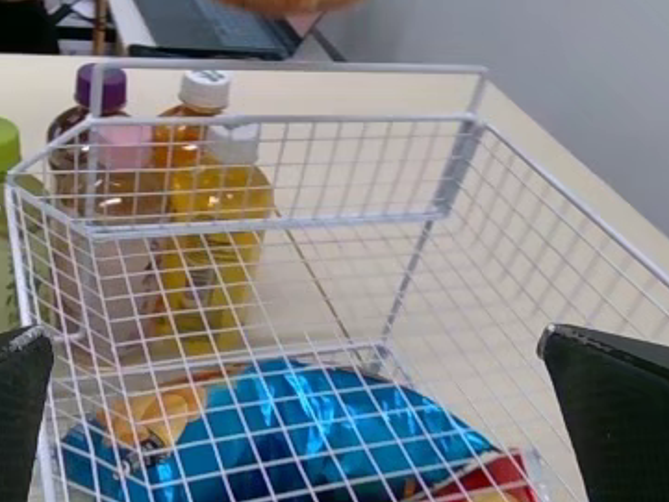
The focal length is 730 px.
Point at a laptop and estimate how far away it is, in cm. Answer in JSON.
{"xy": [189, 23], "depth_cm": 116.0}
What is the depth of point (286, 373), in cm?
31.9
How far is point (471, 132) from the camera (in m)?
0.325
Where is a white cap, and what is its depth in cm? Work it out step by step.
Location: (204, 87)
Opposite edges: (180, 90), (228, 90)
Size in pixels = 228 - 180 = 48 px
Actual size ≈ 2.8 cm
Distance from the camera = focal length × actual size / size in pixels = 730 × 2.8 / 48 = 42.6 cm
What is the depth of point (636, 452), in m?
0.080
